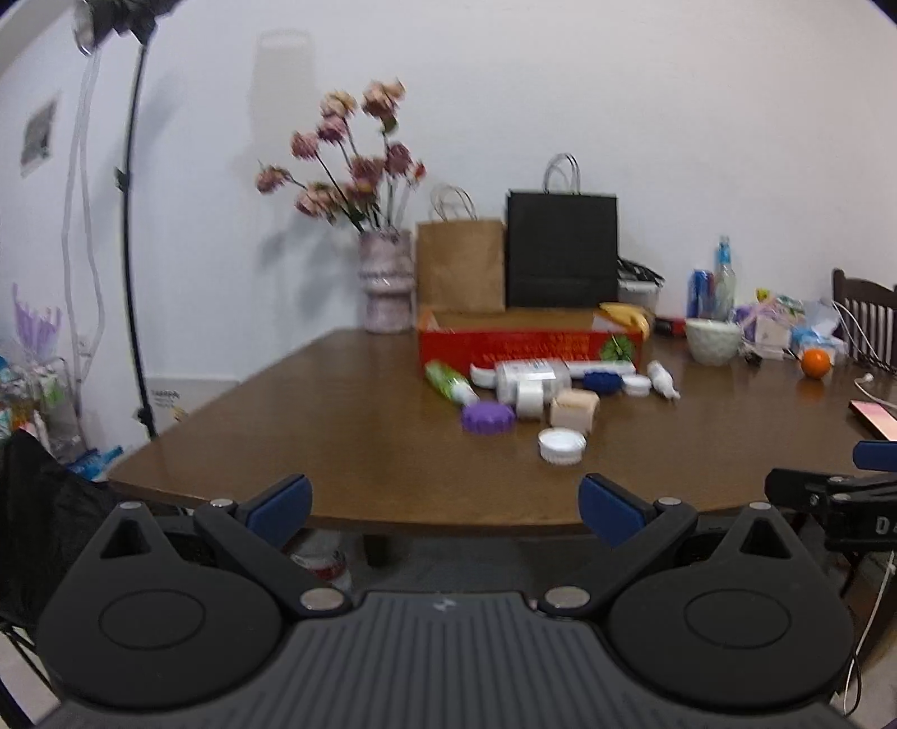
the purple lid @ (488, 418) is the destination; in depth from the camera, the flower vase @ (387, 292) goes closer
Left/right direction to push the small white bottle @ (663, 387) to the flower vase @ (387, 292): left.
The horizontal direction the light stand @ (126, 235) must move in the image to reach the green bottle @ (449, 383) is right.
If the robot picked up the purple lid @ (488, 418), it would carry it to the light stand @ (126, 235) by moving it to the left in the frame.
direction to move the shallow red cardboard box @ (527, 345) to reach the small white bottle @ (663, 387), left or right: right
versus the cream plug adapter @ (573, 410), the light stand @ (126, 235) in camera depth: farther
